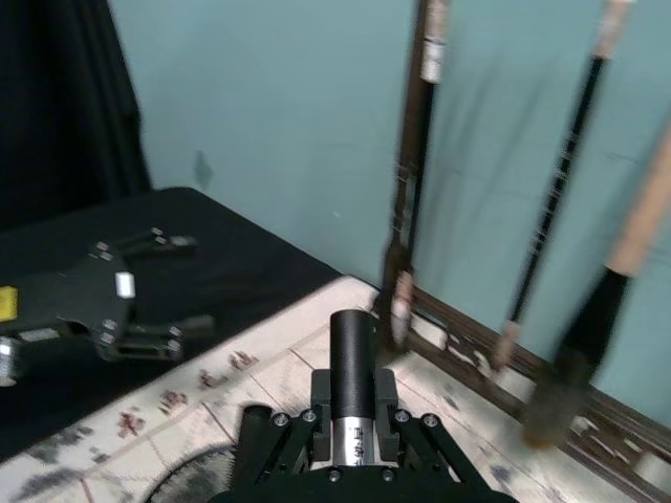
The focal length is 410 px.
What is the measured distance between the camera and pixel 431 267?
44.7 cm

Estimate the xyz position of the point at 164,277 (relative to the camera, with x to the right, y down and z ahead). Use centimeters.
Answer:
(-21.5, 3.1, 51.1)

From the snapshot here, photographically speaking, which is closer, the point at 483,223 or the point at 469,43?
the point at 469,43

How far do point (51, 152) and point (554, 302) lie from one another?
40.24 inches

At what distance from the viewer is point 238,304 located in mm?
474

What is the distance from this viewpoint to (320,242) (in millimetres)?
564

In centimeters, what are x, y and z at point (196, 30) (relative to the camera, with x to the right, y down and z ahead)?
(-20.1, -31.8, 58.7)

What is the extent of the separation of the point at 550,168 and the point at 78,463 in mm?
437

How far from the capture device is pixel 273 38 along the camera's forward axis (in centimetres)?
48.7

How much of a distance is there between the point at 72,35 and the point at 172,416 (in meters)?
0.77

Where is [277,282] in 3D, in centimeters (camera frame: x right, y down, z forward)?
(-7.3, 3.7, 50.8)

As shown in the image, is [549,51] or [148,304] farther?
[148,304]

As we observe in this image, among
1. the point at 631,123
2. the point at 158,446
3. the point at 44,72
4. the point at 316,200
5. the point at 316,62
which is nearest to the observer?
the point at 631,123

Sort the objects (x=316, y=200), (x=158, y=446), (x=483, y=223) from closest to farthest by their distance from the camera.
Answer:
1. (x=158, y=446)
2. (x=483, y=223)
3. (x=316, y=200)

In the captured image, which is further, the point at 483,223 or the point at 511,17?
the point at 483,223

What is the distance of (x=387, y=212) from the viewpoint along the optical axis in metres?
0.46

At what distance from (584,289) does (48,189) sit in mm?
1057

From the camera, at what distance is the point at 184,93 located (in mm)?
682

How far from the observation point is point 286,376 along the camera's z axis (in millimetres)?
379

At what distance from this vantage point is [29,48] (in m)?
0.80

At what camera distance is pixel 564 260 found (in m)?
0.34

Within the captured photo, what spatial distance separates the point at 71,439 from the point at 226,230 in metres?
0.33

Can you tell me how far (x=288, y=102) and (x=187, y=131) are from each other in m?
0.30
